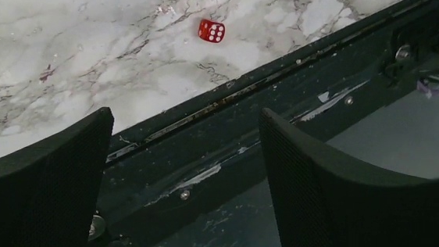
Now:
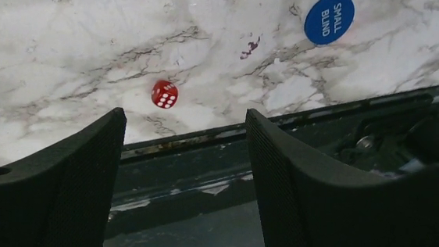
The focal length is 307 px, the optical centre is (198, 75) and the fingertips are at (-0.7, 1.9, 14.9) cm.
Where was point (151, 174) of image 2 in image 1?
[215, 134]
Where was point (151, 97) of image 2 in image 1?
[200, 37]
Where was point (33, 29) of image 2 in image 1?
out of view
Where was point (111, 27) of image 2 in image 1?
out of view
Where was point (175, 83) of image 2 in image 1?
[217, 21]
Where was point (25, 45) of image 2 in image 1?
[76, 4]
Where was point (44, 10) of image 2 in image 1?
out of view
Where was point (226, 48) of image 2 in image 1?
out of view
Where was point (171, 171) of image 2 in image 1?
[233, 126]
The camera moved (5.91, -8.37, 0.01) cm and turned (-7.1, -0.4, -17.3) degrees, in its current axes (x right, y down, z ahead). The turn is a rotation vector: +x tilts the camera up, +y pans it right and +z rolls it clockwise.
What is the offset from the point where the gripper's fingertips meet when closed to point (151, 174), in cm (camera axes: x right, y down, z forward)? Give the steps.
Match in image 1: (215, 134)
Lens distortion: small
Corrected for the turn = (215, 134) rotated by (7.1, 0.4, 17.3) degrees = (204, 98)
Parallax in y = 98 - 174 = -76 px
Pixels from centre = 98 - 75 = 23 px
Depth = (focal length × move down - pixels from centre × move ahead) / parallax = (307 × (-8.37) - 23 × 0.01) / (-76) = (-2569.59 - 0.23) / (-76) = -2569.82 / (-76) = 33.8 cm
Right of the camera = (x - centre x) × depth / focal length = (151 - 198) × 33.8 / 307 = -5.2 cm
Down from the camera = (y - centre y) × depth / focal length = (174 - 75) × 33.8 / 307 = 10.9 cm
Offset = (right, down, depth) - fingertips = (-5.2, 10.9, 33.8) - (-0.7, 1.9, 14.9) = (-4.5, 9.0, 18.9) cm
If I closed now, would that point be between the fingertips? no
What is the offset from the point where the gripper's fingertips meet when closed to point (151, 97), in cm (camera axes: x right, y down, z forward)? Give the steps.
Match in image 1: (200, 37)
Lens distortion: small
Corrected for the turn = (200, 37) rotated by (7.1, 0.4, 17.3) degrees = (219, 1)
Parallax in y = 1 - 97 = -96 px
Pixels from centre = 1 - 75 = -74 px
Depth = (focal length × move down - pixels from centre × move ahead) / parallax = (307 × (-8.37) - (-74) × 0.01) / (-96) = (-2569.59 - (-0.74)) / (-96) = -2568.85 / (-96) = 26.8 cm
Right of the camera = (x - centre x) × depth / focal length = (151 - 198) × 26.8 / 307 = -4.1 cm
Down from the camera = (y - centre y) × depth / focal length = (97 - 75) × 26.8 / 307 = 1.9 cm
Offset = (right, down, depth) - fingertips = (-4.1, 1.9, 26.8) - (-0.7, 1.9, 14.9) = (-3.4, 0.0, 11.9) cm
If I closed now, would that point be between the fingertips? no
